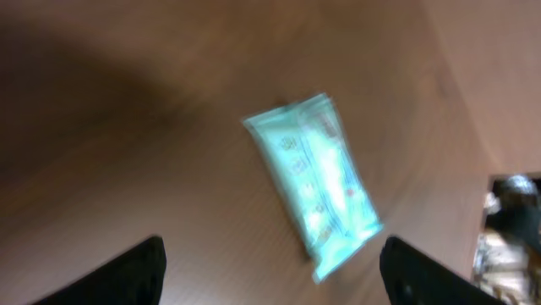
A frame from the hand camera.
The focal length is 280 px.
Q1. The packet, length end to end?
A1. About 6.1 inches.

